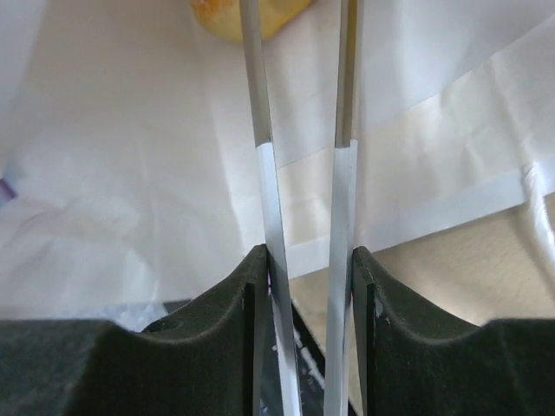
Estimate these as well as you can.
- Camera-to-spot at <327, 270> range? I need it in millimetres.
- Roughly 201 mm
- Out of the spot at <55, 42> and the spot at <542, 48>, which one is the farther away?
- The spot at <55, 42>
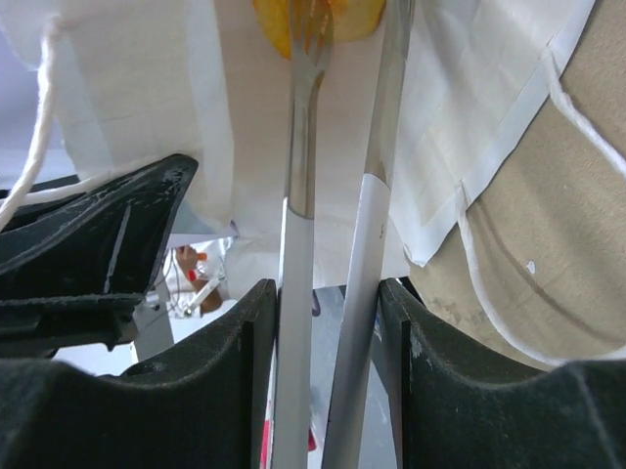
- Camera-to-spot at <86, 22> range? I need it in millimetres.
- Roughly 146 mm
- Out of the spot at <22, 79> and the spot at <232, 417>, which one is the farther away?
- The spot at <22, 79>
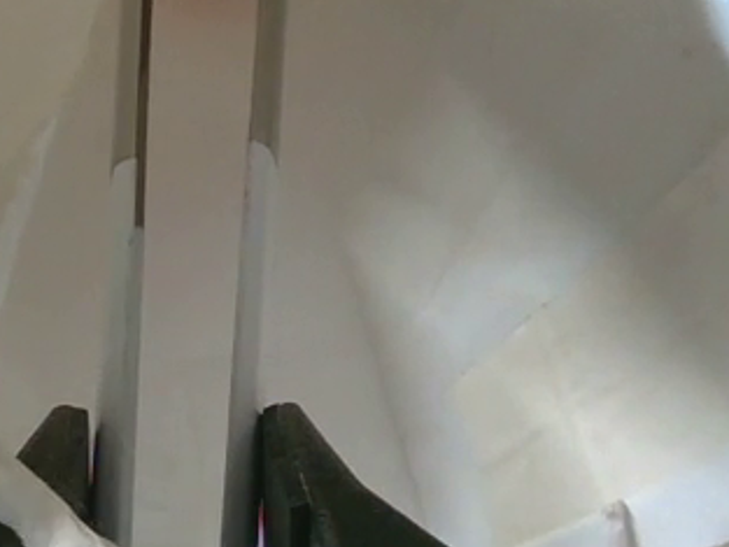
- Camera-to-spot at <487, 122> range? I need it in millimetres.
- Roughly 224 mm
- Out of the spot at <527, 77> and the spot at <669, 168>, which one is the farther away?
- The spot at <527, 77>
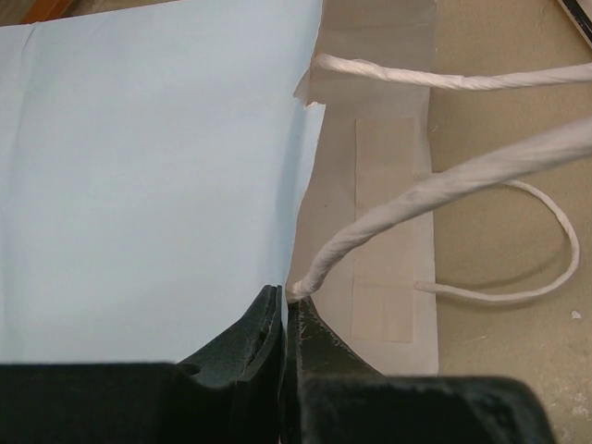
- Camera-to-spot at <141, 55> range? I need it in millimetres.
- Roughly 205 mm
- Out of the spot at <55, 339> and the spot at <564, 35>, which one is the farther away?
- The spot at <564, 35>
